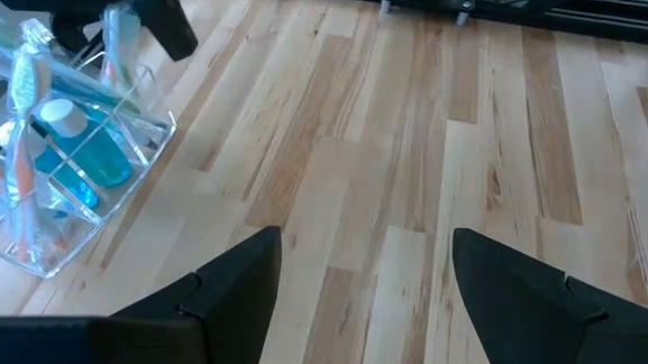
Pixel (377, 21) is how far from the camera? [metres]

0.494

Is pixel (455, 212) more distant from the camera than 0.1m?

Yes.

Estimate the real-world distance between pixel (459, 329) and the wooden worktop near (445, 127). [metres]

0.208

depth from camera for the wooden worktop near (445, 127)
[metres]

0.388

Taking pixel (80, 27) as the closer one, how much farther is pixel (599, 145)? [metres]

0.095

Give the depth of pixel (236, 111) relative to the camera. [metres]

0.402

